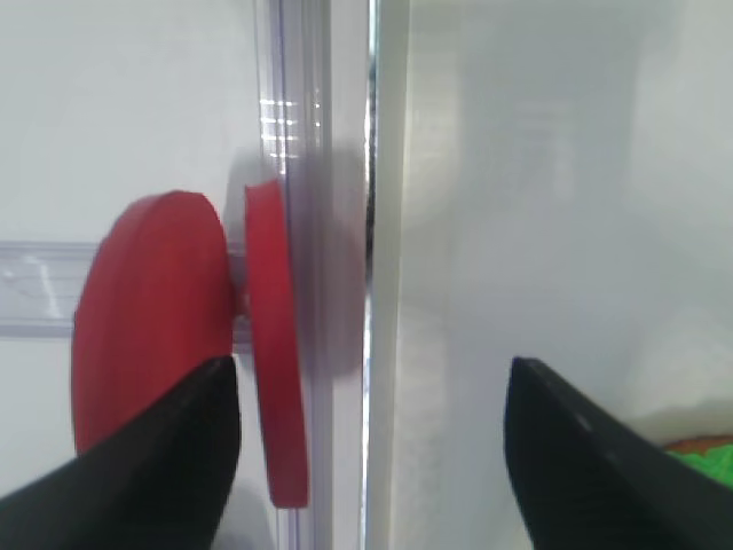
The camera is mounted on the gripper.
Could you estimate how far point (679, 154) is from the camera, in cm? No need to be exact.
It's about 17 cm away.
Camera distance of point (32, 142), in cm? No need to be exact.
That's 18 cm.
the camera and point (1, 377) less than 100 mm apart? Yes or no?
no
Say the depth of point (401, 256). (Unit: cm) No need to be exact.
Roughly 18 cm from the viewpoint.
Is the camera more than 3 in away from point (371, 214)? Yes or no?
yes
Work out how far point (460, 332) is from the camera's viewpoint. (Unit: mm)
It's about 191 mm away.
